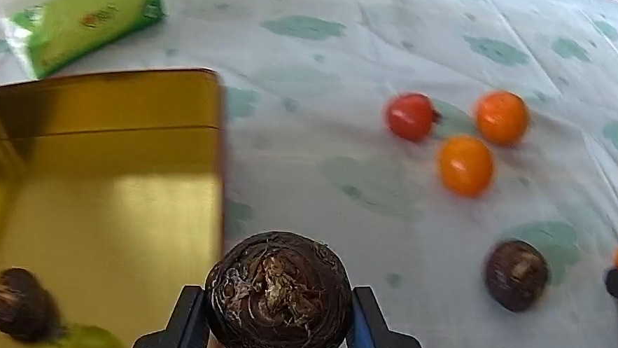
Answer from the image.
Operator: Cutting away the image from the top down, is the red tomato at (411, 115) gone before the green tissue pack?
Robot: no
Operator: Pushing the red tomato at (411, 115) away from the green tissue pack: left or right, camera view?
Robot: right
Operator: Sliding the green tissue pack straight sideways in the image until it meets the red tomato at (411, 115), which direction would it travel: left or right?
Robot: right
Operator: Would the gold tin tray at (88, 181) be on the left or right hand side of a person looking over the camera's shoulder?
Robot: left
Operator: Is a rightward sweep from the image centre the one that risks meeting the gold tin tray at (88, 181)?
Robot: no
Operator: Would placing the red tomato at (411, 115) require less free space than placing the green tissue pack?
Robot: yes
